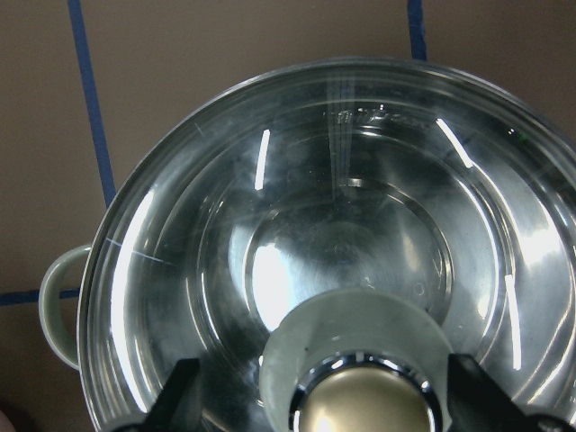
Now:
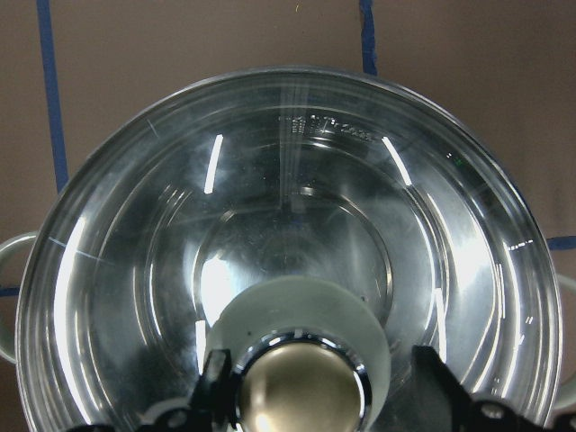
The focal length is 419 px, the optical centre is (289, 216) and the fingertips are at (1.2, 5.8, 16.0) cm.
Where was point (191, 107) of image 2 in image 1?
[237, 108]
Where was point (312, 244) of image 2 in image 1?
[363, 237]
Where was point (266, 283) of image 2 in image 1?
[322, 296]
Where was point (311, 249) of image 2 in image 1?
[363, 243]
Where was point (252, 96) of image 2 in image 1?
[297, 93]
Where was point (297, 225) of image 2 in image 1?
[347, 218]
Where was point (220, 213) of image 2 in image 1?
[267, 211]
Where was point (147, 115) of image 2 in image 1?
[193, 119]
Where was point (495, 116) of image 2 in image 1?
[558, 89]
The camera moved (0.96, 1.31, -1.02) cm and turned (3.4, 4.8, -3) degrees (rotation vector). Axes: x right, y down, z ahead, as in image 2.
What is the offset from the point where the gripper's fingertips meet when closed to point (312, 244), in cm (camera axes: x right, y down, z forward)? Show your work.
Match in image 1: (363, 237)
Lens distortion: small
With the camera's turn undone = (363, 237) rotated by (-3.4, -4.8, 3) degrees = (326, 265)
Parallax in y = 265 − 244 = 21 px
Pixels from centre = 265 − 216 = 49 px
Depth = (focal length × move down − pixels from centre × move ahead) / parallax = (419 × 1.31 − 49 × (-1.02)) / 21 = (548.89 − (-49.98)) / 21 = 598.87 / 21 = 28.5 cm
Right of the camera = (x − centre x) × depth / focal length = (312 − 289) × 28.5 / 419 = 1.6 cm
Down from the camera = (y − centre y) × depth / focal length = (244 − 216) × 28.5 / 419 = 1.9 cm
From the fingertips = (right, down, depth) − fingertips = (1.6, 1.9, 28.5) − (1.2, 5.8, 16.0) = (0.4, -3.9, 12.5) cm
Between the fingers? no
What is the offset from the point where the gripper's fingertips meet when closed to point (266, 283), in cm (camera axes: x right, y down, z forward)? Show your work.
Match in image 1: (322, 296)
Lens distortion: small
With the camera's turn undone = (322, 296) rotated by (-3.4, -4.8, 3) degrees = (282, 323)
Parallax in y = 323 − 283 = 40 px
Pixels from centre = 323 − 216 = 107 px
Depth = (focal length × move down − pixels from centre × move ahead) / parallax = (419 × 1.31 − 107 × (-1.02)) / 40 = (548.89 − (-109.14)) / 40 = 658.03 / 40 = 16.5 cm
Right of the camera = (x − centre x) × depth / focal length = (266 − 289) × 16.5 / 419 = -0.9 cm
Down from the camera = (y − centre y) × depth / focal length = (283 − 216) × 16.5 / 419 = 2.6 cm
From the fingertips = (right, down, depth) − fingertips = (-0.9, 2.6, 16.5) − (1.2, 5.8, 16.0) = (-2.1, -3.2, 0.5) cm
Between the fingers? no
